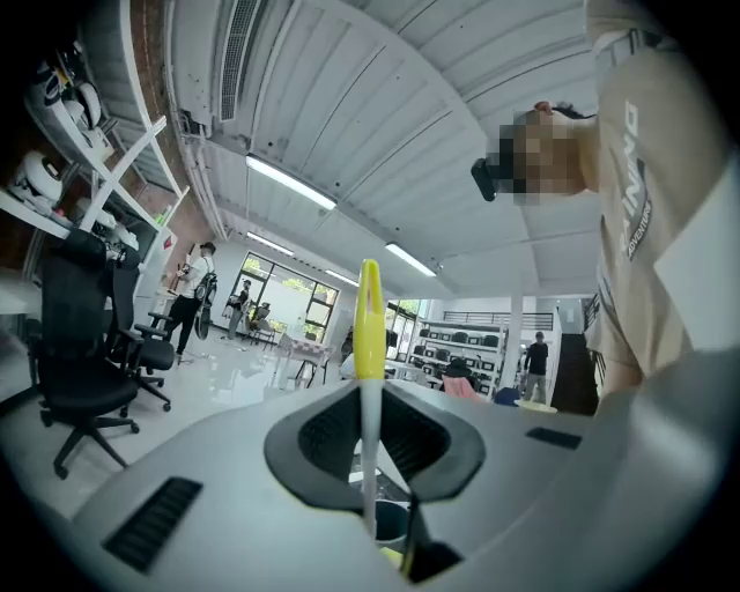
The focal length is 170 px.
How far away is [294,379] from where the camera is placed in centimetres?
291.0

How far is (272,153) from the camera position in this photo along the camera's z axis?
1725 mm

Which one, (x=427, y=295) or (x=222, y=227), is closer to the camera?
(x=222, y=227)

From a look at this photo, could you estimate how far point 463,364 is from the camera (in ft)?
9.392

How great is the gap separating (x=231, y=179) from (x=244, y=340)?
4.059 meters

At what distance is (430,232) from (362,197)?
3.879 ft

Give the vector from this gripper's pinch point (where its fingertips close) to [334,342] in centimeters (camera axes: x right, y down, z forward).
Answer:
(-117.1, 162.7, 572.6)

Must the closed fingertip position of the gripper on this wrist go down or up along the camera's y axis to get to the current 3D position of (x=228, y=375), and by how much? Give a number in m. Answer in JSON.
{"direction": "down", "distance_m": 1.122}

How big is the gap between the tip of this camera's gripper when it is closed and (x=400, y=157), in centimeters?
209.0

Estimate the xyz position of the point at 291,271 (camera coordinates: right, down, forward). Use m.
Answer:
(-2.458, -0.746, 5.316)

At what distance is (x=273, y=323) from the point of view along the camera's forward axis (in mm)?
5040

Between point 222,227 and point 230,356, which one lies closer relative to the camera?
point 230,356

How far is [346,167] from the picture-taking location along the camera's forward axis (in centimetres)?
181.8

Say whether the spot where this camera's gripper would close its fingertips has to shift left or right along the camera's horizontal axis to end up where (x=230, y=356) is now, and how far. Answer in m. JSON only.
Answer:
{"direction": "left", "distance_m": 2.610}

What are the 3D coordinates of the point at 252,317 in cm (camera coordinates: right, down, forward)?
(-361.3, 72.4, 484.1)

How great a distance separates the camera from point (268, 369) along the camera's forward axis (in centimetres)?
296.1

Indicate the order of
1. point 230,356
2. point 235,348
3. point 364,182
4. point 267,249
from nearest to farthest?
point 364,182, point 230,356, point 235,348, point 267,249

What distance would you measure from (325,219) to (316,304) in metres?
3.314

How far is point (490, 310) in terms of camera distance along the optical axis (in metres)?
6.197

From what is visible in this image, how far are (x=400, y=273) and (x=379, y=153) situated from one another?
3020 mm

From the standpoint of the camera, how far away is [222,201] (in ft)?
9.345

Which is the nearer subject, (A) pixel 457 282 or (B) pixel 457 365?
(B) pixel 457 365

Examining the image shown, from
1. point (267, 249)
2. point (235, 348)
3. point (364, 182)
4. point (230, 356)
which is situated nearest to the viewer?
point (364, 182)

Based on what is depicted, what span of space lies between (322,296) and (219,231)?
3611 millimetres

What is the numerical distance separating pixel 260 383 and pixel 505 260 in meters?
4.454

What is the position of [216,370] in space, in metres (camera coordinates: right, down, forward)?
(-2.191, 1.106, 1.927)

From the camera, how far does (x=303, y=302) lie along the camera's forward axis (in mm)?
5541
